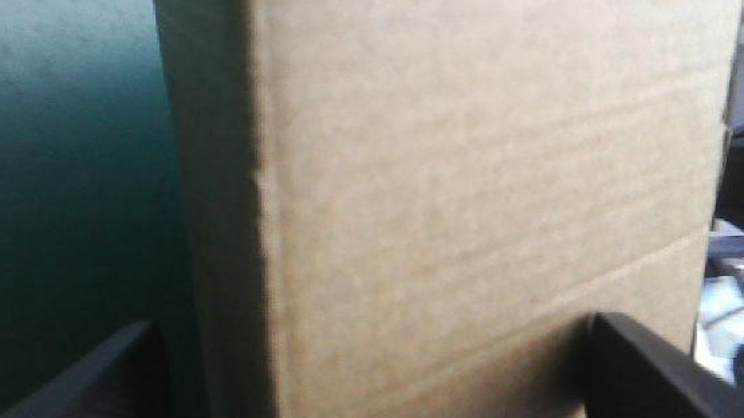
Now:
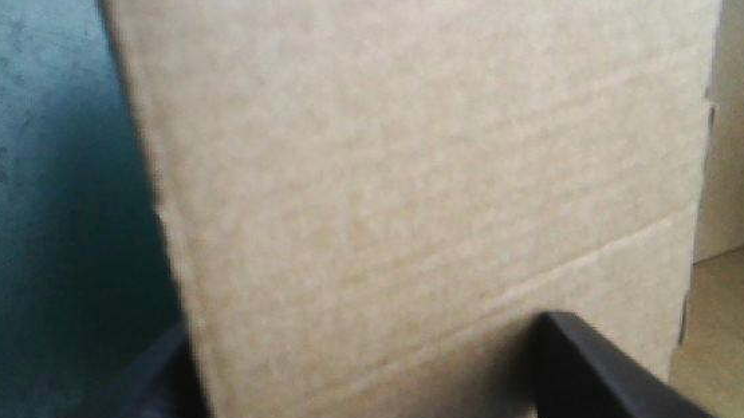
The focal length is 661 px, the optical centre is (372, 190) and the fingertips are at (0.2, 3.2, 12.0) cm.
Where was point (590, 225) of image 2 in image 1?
[626, 237]
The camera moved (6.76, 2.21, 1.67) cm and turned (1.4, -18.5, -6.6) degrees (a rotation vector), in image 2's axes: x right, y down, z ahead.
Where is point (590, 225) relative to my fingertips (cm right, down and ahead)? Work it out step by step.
In image 1: (626, 237)
Lens distortion: small
Without the rotation = (626, 237) rotated by (-1.4, 18.5, 6.6) degrees = (907, 314)
Disparity in x = 907 - 590 = 317 px
Pixels from centre = 907 - 372 = 535 px
Depth = (focal length × move right - pixels from centre × move ahead) / disparity = (661 × 6.76 - 535 × 1.67) / 317 = (4468.36 - 893.45) / 317 = 3574.91 / 317 = 11.3 cm
Right of the camera = (x - centre x) × depth / focal length = (590 - 372) × 11.3 / 661 = 3.7 cm
Down from the camera = (y - centre y) × depth / focal length = (225 - 190) × 11.3 / 661 = 0.6 cm
From the fingertips = (right, down, depth) - fingertips = (3.7, 0.6, 11.3) - (0.2, 3.2, 12.0) = (3.5, -2.6, -0.7) cm
Between the fingers? no
